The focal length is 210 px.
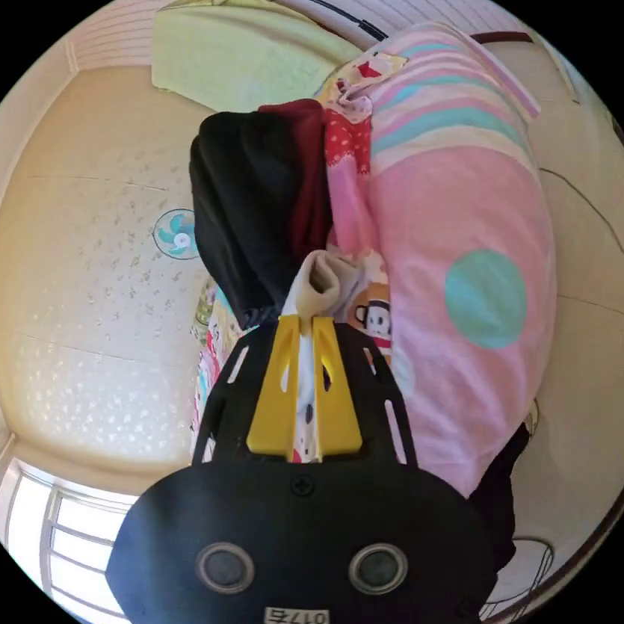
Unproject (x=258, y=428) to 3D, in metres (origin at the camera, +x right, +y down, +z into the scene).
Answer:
(-0.018, 0.039, 0.061)

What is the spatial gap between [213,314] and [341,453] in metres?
1.432

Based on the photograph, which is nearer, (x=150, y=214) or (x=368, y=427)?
(x=368, y=427)

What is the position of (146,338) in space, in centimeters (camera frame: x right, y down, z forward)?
(-135.2, 19.7, 137.8)

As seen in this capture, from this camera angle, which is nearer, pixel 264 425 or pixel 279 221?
pixel 264 425

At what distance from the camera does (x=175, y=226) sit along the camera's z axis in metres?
1.172

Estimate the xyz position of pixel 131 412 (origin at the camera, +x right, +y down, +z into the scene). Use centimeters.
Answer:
(-165.8, 90.8, 133.5)

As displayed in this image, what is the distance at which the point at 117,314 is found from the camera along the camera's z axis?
1223 millimetres

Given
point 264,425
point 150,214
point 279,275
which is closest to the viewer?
point 264,425

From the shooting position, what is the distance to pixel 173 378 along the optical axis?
1534 mm

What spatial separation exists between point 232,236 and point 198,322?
1.392m

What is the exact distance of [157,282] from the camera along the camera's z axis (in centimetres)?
136.3

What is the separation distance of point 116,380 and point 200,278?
1.193 meters

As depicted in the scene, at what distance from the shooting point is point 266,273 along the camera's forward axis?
26.8 cm

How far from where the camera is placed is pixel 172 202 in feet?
4.169

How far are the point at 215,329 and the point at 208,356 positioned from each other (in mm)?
253

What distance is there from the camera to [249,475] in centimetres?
4.3

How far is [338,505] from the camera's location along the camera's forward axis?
0.037 meters

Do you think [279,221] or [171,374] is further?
[171,374]

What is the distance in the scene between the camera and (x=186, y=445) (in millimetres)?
1664

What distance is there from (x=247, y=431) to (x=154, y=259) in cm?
179.1

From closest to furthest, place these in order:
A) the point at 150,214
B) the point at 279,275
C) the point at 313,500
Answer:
the point at 313,500 → the point at 279,275 → the point at 150,214

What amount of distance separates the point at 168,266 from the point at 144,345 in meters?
0.686
